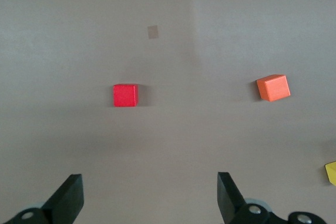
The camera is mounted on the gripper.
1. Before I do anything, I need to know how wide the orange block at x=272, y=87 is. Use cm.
Roughly 6.5 cm
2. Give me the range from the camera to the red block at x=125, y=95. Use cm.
Roughly 50.5 cm
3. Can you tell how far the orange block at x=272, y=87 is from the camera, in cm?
Roughly 50.5 cm
